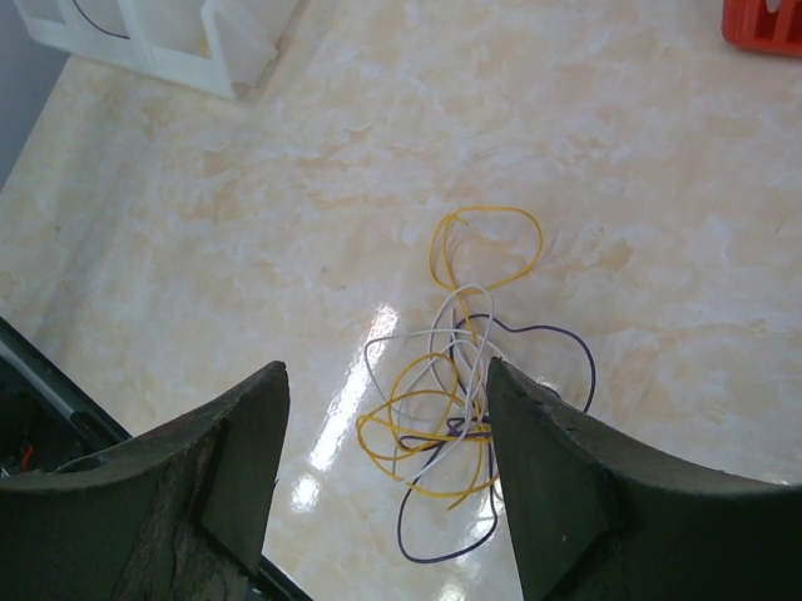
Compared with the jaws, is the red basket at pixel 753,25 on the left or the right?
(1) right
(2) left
(1) right
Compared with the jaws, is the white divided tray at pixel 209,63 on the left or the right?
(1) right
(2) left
(2) left
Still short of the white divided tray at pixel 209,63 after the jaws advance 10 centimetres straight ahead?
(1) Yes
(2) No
(1) Yes
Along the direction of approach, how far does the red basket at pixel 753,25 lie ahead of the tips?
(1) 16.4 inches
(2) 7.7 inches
(2) 7.7 inches
